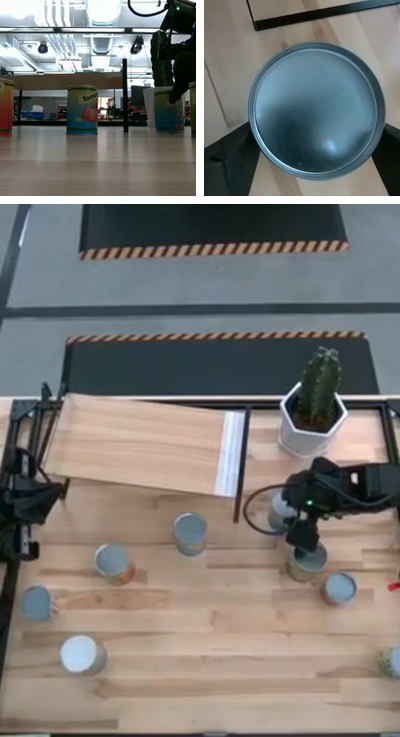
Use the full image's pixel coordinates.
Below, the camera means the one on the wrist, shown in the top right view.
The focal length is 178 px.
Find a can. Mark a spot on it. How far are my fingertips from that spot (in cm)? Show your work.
Where the fingertips would meet: at (318, 128), depth: about 10.9 cm
Can: at (316, 109), depth: about 8.9 cm
Ahead = object depth - fingertip depth = 8.9 - 10.9 = -2.0 cm
Right of the fingertips: about -0.3 cm
Down from the fingertips: about -1.3 cm
Total distance = sqrt(ahead^2 + right^2 + down^2) = sqrt((-2.0)^2 + (-0.3)^2 + (-1.3)^2) = 2.4 cm
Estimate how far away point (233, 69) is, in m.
0.181
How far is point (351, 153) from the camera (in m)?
0.086
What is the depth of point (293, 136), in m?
0.087
